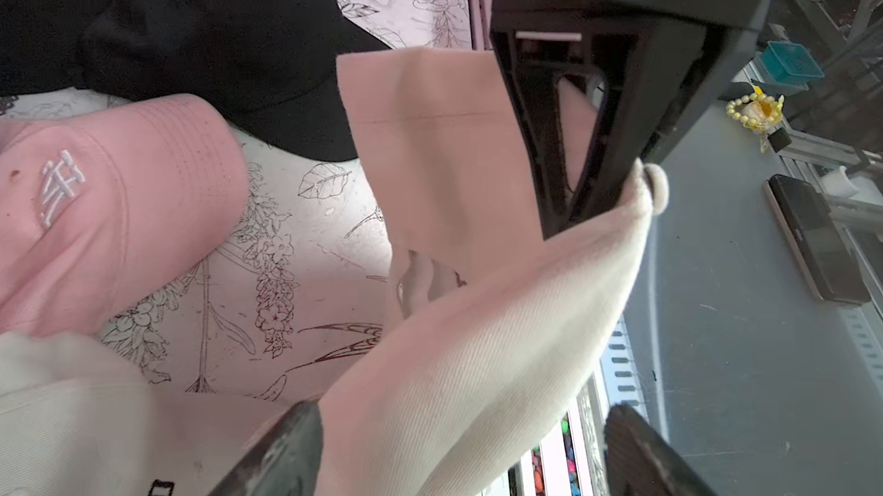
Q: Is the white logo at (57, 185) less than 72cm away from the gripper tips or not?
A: yes
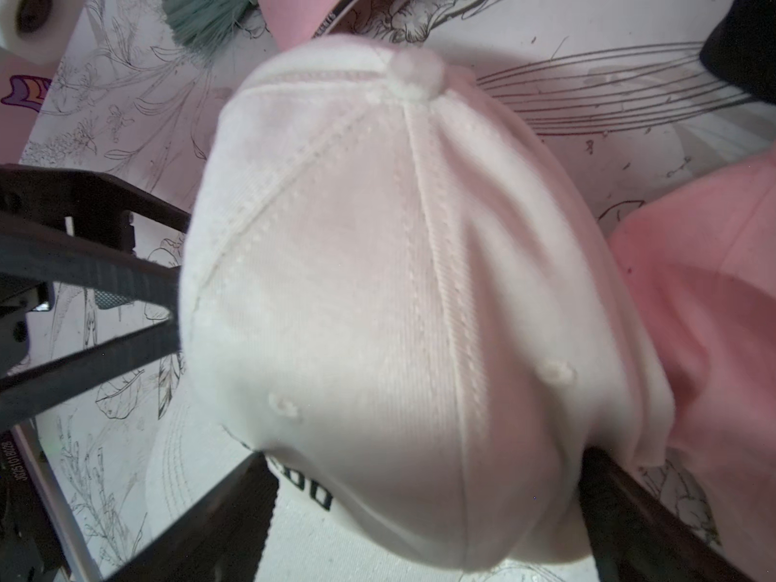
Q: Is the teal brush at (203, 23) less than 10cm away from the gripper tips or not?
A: no
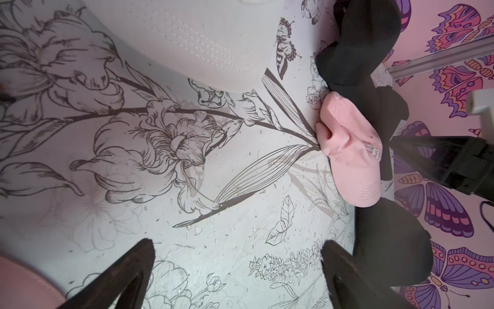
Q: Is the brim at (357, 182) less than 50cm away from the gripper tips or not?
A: yes
